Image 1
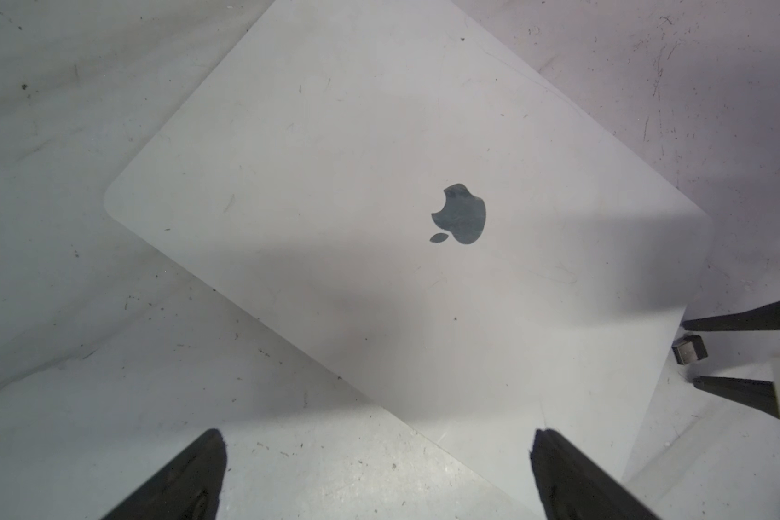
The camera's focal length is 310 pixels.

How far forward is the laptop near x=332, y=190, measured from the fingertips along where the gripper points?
About 0.106 metres.

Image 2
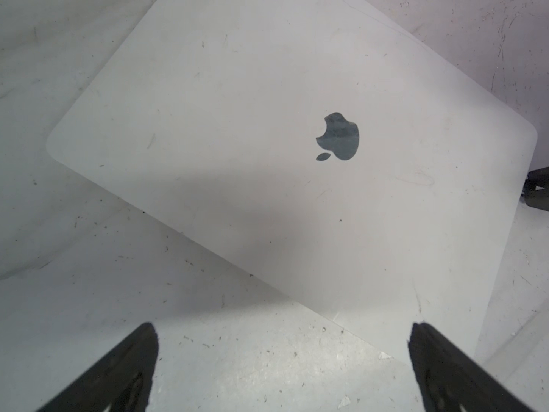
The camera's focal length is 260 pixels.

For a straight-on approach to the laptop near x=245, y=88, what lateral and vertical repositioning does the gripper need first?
0.030 metres to the left, 0.069 metres up.

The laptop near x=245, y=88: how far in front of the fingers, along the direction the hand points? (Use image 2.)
About 0.129 metres.

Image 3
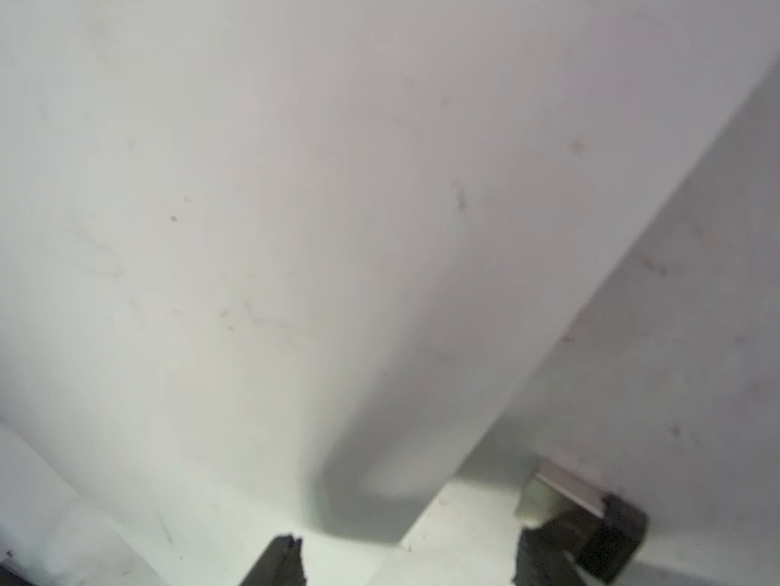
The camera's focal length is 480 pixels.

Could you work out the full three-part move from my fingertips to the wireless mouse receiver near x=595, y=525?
0.033 metres to the right, 0.014 metres up, 0.004 metres back.

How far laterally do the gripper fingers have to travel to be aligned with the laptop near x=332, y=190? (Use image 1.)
0.028 metres to the left.

